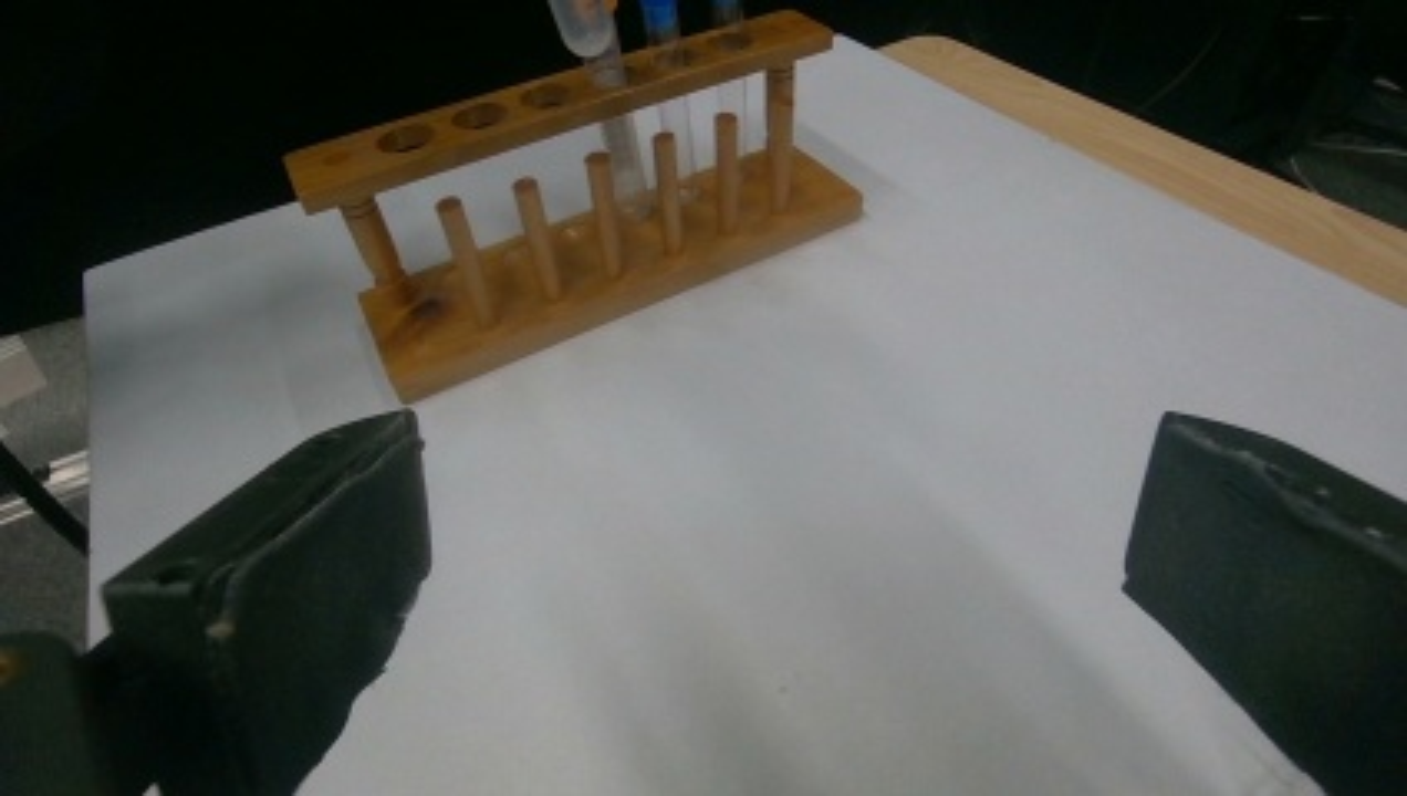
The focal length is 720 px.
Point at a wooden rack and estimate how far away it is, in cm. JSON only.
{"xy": [476, 310], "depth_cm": 30.2}
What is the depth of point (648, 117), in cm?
46.2
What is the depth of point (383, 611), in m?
0.08
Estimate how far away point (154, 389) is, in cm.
31.8
